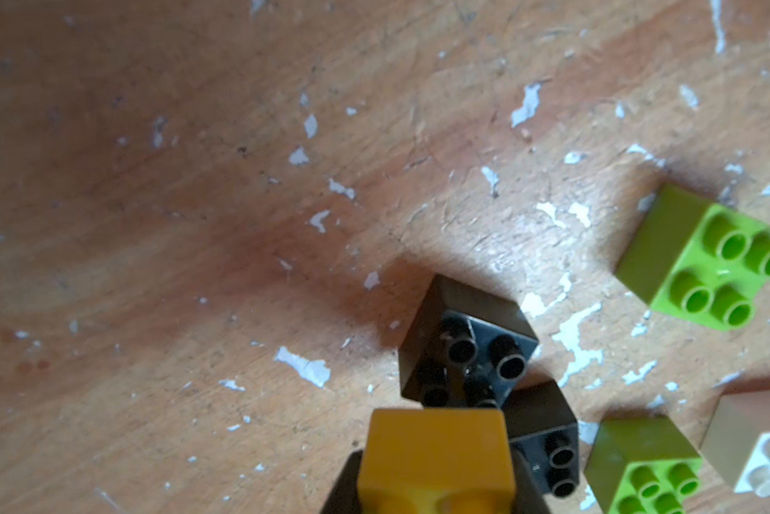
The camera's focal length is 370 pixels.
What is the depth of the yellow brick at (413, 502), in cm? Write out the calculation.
True span ≈ 3.0 cm
Edge pixels: (360, 502), (511, 502)
Span in pixels = 511 − 360 = 151 px
Distance = focal length × true span / span in pixels = 370 × 3.0 / 151 = 7.4 cm
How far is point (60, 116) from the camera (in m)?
0.09
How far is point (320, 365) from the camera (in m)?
0.12
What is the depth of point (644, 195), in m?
0.12
